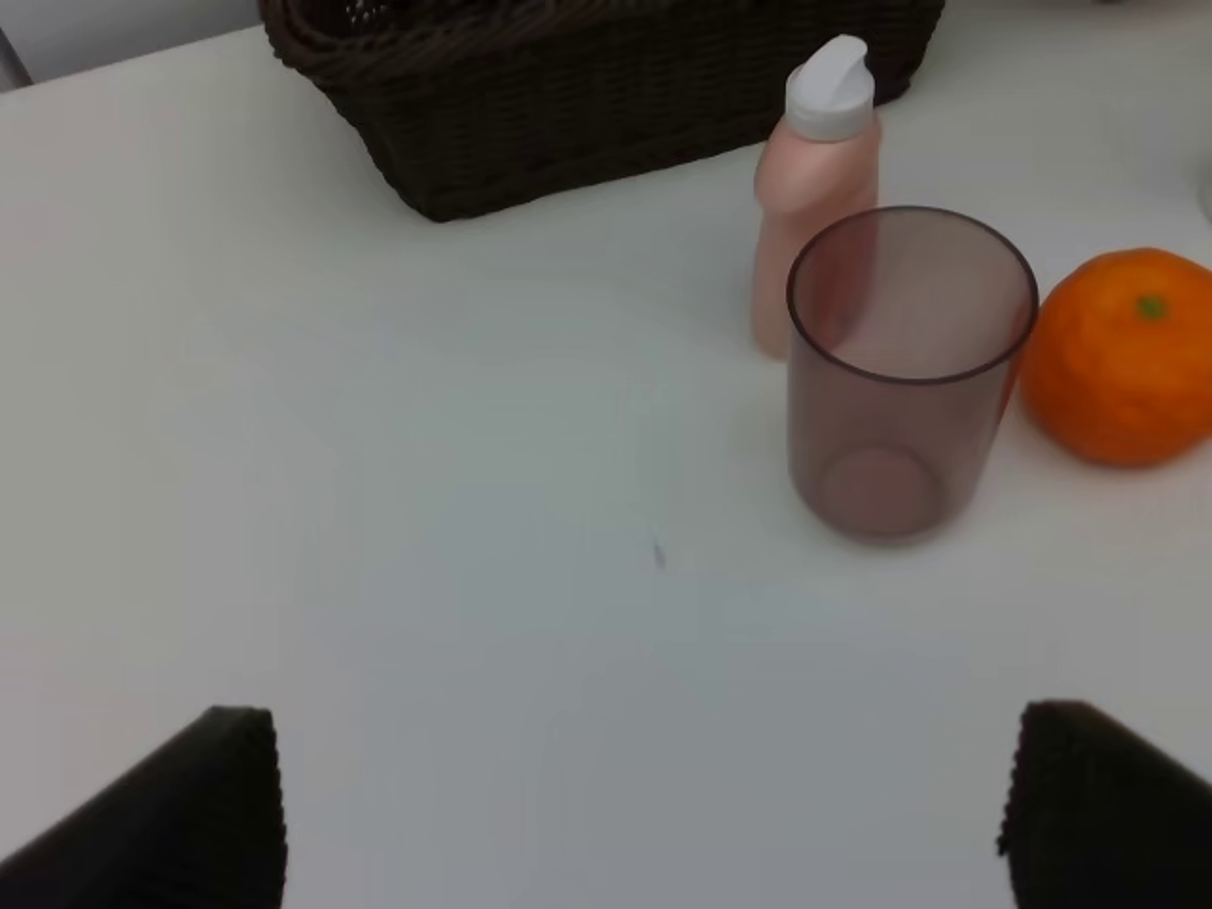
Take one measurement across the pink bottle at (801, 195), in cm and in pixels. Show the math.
Real size: about 4.4 cm
Edge pixels: (753, 193), (876, 200)
Size in pixels = sqrt((876 - 753)^2 + (200 - 193)^2) = 123 px
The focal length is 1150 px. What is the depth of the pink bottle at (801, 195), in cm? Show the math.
Depth = focal length * real size / size in pixels = 1150 * 4.4 / 123 = 41.1 cm
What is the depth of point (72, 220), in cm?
51.9
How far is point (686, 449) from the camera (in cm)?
42.9
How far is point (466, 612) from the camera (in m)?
0.40
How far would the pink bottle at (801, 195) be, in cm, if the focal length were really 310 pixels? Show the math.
Depth = focal length * real size / size in pixels = 310 * 4.4 / 123 = 11.1 cm
